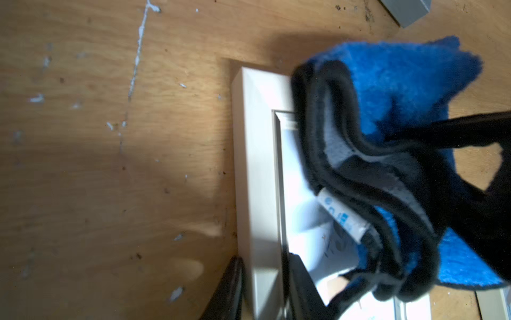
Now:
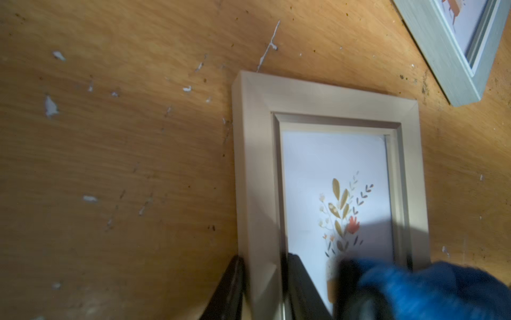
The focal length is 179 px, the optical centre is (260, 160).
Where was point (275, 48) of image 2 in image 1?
[156, 10]
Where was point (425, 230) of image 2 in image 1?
hidden
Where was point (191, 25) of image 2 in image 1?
out of view
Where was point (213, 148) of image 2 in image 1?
[107, 163]
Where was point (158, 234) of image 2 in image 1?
[62, 288]
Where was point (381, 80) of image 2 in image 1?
[313, 17]
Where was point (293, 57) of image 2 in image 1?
[187, 15]
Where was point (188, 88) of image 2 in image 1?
[39, 96]
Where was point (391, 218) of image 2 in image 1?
hidden
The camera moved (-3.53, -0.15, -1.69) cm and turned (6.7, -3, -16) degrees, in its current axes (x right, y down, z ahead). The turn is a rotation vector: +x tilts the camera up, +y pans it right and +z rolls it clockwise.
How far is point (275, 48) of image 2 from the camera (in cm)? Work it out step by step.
Match in image 1: (156, 10)
Lens distortion: small, but non-square pixels can throw off triangulation
Estimated depth ≈ 11.3 cm
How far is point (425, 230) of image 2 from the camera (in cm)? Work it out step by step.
Match in image 1: hidden, so can't triangulate
Estimated depth ≈ 13.5 cm
